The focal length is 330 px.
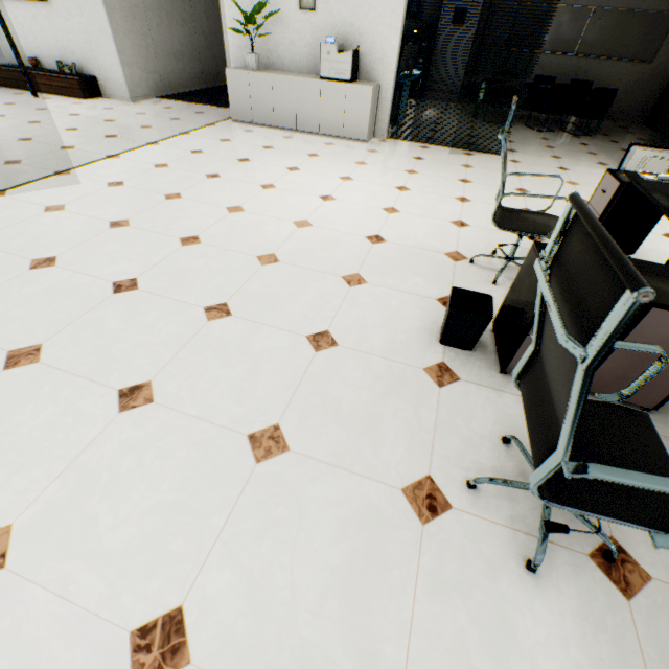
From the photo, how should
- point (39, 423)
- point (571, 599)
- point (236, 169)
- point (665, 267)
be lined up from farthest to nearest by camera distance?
point (236, 169), point (665, 267), point (39, 423), point (571, 599)

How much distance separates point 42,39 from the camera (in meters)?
6.78

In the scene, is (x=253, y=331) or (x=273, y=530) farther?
(x=253, y=331)

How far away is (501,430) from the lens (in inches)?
67.7

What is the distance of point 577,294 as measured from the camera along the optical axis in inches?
31.6

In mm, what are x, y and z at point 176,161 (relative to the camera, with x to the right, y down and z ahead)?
(-2106, -2301, 4449)

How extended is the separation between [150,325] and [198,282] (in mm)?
519

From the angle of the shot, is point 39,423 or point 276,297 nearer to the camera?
point 39,423

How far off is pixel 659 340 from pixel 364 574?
170cm

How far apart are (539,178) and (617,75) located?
7331 mm

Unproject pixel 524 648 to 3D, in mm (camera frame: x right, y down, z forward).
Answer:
(628, 1039, 1106)

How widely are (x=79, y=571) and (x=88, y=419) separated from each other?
0.67m

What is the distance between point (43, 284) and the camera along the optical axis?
235 cm

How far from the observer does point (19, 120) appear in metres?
5.41

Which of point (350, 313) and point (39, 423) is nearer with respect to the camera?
point (39, 423)

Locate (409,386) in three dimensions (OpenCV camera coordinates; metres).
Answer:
(0.42, 0.29, 1.89)

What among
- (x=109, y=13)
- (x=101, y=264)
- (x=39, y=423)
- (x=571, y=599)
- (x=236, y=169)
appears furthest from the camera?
(x=109, y=13)

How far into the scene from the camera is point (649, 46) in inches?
326

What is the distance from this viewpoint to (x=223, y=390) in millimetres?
1788

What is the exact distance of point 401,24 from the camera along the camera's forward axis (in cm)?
506

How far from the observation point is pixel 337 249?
2994 mm

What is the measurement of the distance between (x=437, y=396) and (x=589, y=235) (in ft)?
3.94

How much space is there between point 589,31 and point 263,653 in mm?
13176
